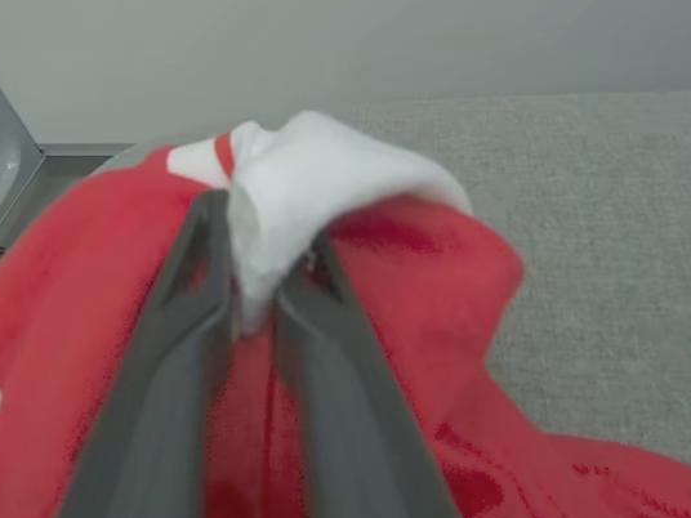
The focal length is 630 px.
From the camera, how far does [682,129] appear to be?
24.3 centimetres

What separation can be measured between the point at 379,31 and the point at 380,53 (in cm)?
2.4

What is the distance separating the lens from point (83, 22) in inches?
22.93

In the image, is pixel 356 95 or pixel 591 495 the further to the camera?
pixel 356 95

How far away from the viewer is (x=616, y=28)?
51.1cm

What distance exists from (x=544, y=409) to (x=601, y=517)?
0.110ft

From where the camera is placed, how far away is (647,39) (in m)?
0.51

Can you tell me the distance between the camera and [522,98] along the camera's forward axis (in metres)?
0.28

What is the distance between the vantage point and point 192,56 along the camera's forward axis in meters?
0.60

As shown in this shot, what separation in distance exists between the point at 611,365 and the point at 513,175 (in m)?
0.08

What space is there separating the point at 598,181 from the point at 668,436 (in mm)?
92

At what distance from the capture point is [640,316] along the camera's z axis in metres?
0.19

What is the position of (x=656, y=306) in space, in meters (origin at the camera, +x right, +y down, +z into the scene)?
(0.088, 0.013, 0.194)

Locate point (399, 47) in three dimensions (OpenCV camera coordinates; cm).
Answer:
(4.8, -18.8, 55.4)

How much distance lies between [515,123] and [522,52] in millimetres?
316

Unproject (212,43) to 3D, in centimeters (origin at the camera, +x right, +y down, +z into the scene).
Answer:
(-12.8, -20.7, 58.1)

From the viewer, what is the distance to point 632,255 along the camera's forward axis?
0.21m

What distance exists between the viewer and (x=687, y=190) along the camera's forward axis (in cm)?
22.1

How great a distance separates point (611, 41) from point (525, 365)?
1.393 feet
